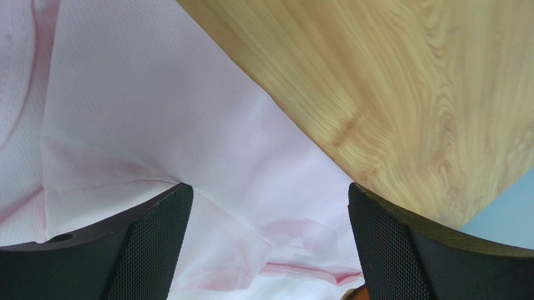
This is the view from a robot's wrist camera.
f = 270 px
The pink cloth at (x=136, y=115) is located 7.6 centimetres from the end effector's fingertips.
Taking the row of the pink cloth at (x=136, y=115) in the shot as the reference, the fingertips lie below it.
